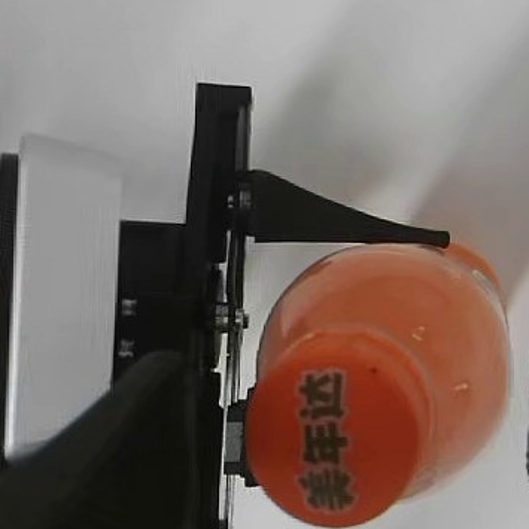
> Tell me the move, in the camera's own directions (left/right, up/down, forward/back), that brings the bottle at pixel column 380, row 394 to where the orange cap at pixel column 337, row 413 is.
7 mm left, then 3 mm down, then 1 mm forward.
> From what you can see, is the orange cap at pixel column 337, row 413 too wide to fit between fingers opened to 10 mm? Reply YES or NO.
YES.
